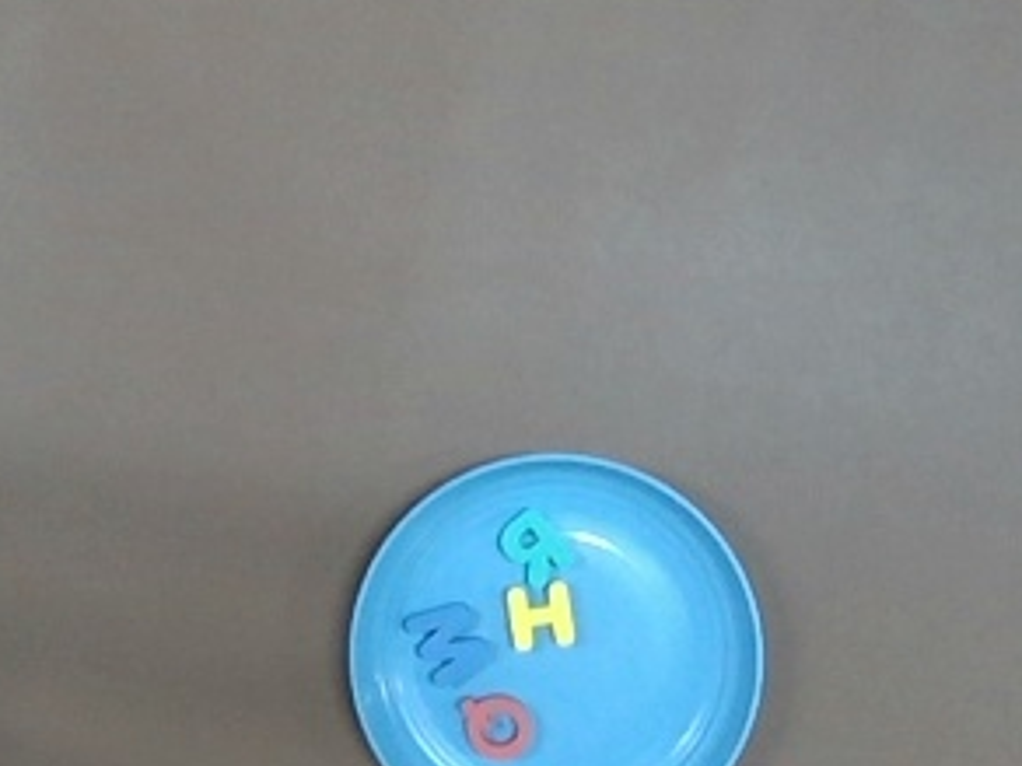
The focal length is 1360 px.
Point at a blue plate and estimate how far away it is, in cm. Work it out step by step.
Location: (554, 634)
Edge pixels: (351, 657), (761, 657)
Size in the image = 761 - 351 = 410 px
Real size ≈ 19.6 cm
Distance = focal length × real size / size in the image = 1360 × 19.6 / 410 = 65.0 cm
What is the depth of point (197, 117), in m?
0.67
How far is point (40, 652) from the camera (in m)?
0.70
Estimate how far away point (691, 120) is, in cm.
64.9
